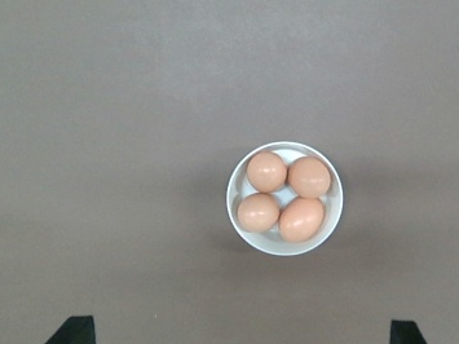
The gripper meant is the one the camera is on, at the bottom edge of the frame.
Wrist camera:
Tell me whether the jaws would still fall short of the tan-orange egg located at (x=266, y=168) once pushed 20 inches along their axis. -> no
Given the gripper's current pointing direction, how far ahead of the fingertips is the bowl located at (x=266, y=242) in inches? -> 14.1
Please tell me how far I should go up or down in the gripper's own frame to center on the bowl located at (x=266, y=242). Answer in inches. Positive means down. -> 3.2
